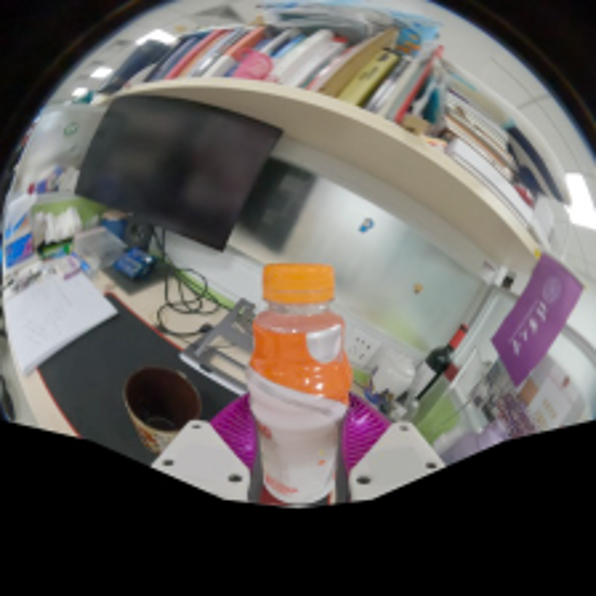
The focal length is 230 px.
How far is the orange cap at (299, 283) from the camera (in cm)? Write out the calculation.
Actual size ≈ 1.5 cm
Opposite edges: (299, 264), (299, 301)
Apparent size = 301 - 264 = 37 px
Depth = focal length · actual size / apparent size = 230 · 1.5 / 37 = 9.3 cm
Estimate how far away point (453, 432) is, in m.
0.297
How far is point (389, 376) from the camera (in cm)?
47.1
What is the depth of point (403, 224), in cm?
49.1
